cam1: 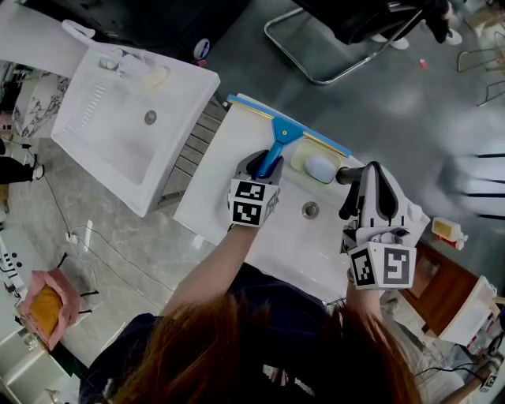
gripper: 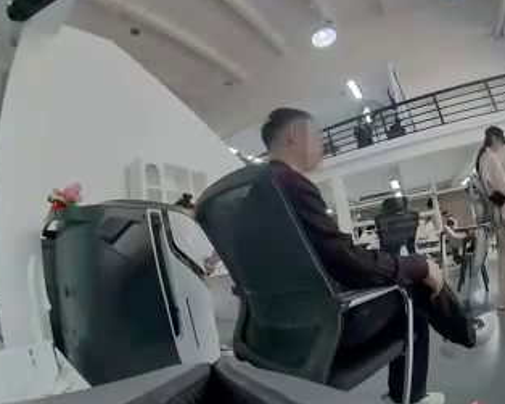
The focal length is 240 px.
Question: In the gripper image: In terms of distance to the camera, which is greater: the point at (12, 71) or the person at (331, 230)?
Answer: the point at (12, 71)

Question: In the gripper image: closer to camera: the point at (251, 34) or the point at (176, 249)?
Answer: the point at (176, 249)

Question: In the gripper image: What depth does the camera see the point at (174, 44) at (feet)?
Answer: 16.7 ft

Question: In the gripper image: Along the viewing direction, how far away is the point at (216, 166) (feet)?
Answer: 11.7 ft

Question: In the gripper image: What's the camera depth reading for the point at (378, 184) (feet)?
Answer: 21.3 ft

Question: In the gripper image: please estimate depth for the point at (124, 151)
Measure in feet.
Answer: 7.7 ft

